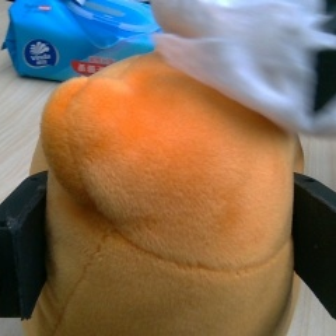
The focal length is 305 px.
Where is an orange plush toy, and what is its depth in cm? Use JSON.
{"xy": [165, 203], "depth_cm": 6.3}
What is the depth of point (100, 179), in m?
0.06
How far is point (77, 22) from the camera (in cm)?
29.1
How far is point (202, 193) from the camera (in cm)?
6.4
